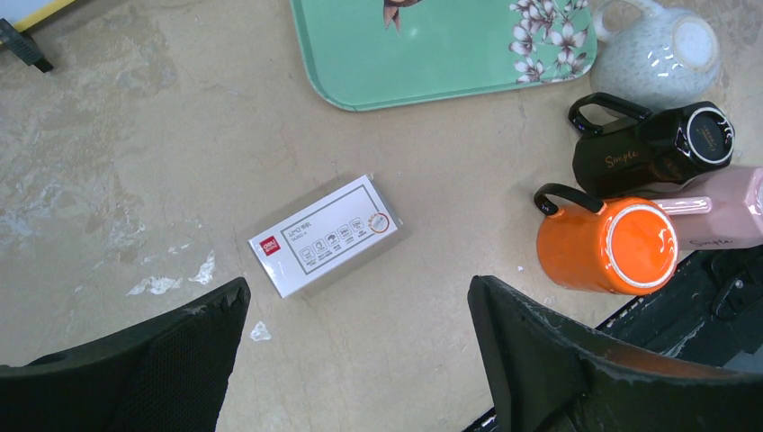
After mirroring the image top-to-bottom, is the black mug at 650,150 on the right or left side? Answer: right
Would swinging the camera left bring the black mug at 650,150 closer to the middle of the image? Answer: no
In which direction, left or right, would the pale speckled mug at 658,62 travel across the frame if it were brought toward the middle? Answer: left
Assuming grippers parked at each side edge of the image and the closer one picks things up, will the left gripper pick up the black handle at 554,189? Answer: no
